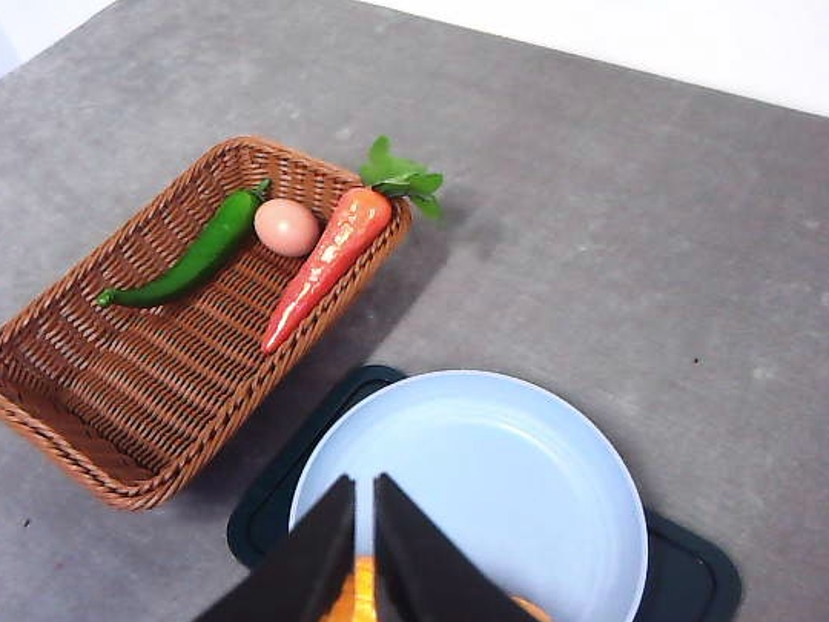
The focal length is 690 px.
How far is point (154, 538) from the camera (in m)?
0.444
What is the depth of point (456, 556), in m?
0.090
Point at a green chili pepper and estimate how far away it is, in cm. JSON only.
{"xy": [231, 223], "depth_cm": 55.4}
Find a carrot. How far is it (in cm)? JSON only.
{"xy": [364, 211], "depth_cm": 48.3}
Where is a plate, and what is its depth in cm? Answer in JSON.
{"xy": [504, 464], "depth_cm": 43.5}
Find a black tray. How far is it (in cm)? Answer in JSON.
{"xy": [691, 598], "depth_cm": 37.7}
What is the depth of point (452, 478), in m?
0.435
